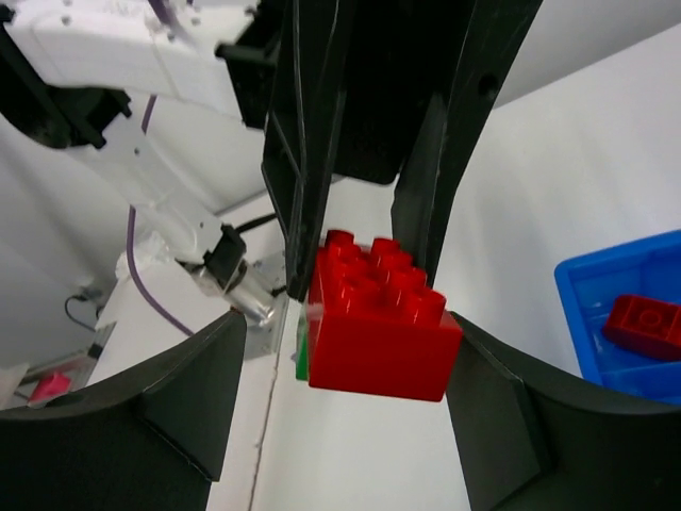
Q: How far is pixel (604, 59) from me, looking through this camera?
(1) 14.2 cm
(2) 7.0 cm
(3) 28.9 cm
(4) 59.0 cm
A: 4
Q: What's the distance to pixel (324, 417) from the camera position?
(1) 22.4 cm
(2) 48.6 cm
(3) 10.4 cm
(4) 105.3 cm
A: 2
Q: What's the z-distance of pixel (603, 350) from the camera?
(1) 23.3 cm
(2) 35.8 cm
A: 2
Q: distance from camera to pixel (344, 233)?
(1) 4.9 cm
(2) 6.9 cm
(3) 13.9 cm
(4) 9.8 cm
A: 3
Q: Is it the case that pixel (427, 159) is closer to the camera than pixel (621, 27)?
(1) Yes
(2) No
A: 1
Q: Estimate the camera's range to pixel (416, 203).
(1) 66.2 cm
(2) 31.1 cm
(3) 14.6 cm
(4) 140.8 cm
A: 3
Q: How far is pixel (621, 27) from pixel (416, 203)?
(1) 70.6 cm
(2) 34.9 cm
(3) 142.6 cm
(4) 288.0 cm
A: 1
